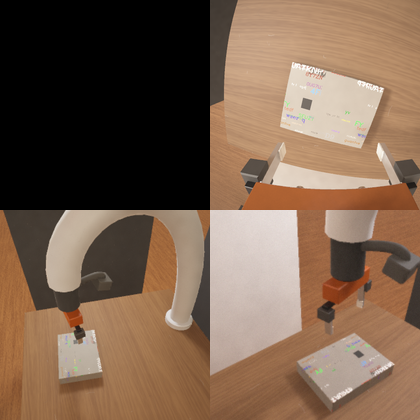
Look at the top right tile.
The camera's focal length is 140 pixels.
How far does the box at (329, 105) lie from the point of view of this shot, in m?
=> 0.228 m
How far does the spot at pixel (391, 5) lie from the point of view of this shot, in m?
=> 0.189 m
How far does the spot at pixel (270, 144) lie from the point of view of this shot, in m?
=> 0.302 m
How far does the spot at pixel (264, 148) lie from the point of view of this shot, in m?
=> 0.309 m
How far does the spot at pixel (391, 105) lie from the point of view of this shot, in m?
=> 0.242 m
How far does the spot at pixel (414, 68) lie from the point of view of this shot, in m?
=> 0.215 m
